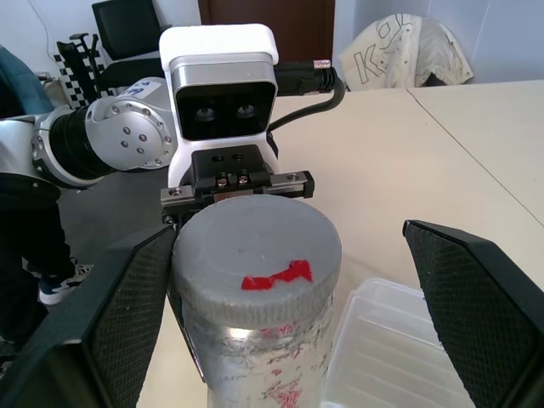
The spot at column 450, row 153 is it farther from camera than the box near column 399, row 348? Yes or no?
yes
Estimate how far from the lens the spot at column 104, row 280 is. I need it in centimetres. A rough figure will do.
6 centimetres
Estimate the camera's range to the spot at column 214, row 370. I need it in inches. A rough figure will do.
4 inches
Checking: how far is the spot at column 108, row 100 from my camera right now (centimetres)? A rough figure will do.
24 centimetres
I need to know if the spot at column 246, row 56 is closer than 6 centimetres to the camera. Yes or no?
no
